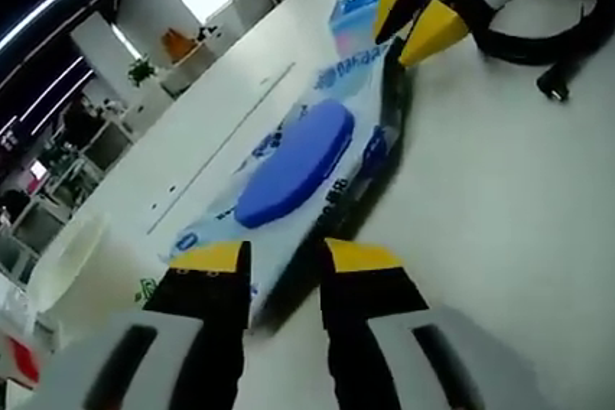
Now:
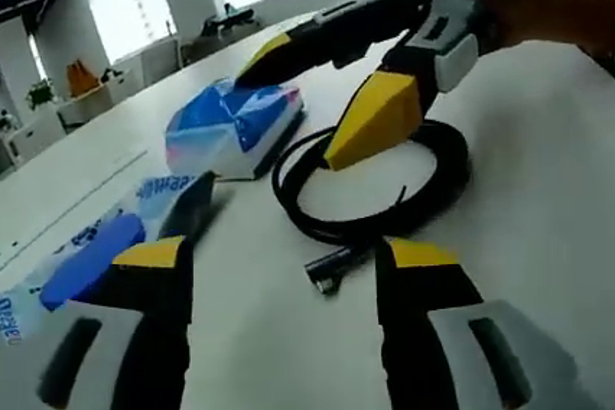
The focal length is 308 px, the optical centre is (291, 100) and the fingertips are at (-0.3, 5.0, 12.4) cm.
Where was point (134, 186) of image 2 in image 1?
[309, 83]
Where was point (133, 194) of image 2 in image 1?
[311, 89]
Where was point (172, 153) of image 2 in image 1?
[341, 39]
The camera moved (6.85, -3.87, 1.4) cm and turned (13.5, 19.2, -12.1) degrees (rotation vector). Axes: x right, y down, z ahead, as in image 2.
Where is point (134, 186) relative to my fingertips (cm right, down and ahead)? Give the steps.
Match in image 1: (309, 83)
Lens distortion: too large to triangulate
Depth by eye ≈ 26.2 cm
Right of the camera ≈ -15.1 cm
Down from the camera ≈ 8.4 cm
From the fingertips = (right, down, depth) - fingertips = (-15.1, 8.4, 26.2) - (-0.3, 5.0, 12.4) = (-14.8, 3.4, 13.8) cm
Would closing now pinch that exact spot? no
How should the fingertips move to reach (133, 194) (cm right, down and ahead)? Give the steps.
Match in image 1: (311, 89)
Lens distortion: too large to triangulate
Depth by eye ≈ 25.1 cm
Right of the camera ≈ -14.7 cm
Down from the camera ≈ 8.8 cm
From the fingertips = (right, down, depth) - fingertips = (-14.7, 8.8, 25.1) - (-0.3, 5.0, 12.4) = (-14.4, 3.8, 12.7) cm
Would closing now pinch that exact spot? no
